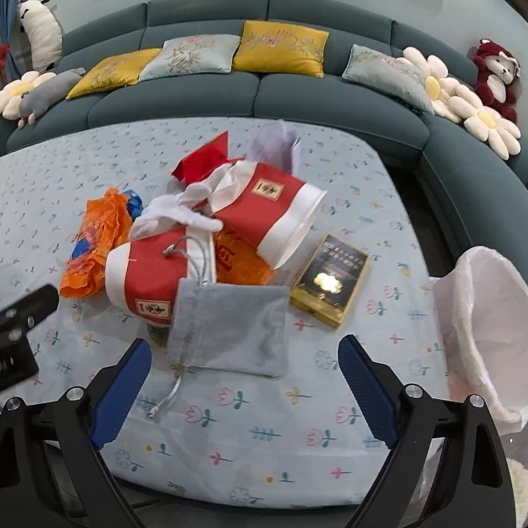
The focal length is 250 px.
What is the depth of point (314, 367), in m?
0.196
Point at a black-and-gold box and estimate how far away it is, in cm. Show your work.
Position in the image: (332, 280)
Edges: (306, 266), (355, 293)
Size in the image = √((355 - 306)² + (293 - 266)²) = 56 px
True size ≈ 5.3 cm
Depth = focal length · true size / size in the image = 250 · 5.3 / 56 = 23.7 cm
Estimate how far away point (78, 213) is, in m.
0.296
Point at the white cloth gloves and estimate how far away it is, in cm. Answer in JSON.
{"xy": [180, 211], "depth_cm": 20.9}
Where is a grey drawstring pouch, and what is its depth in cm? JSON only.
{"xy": [233, 329], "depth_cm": 18.8}
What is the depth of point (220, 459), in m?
0.153
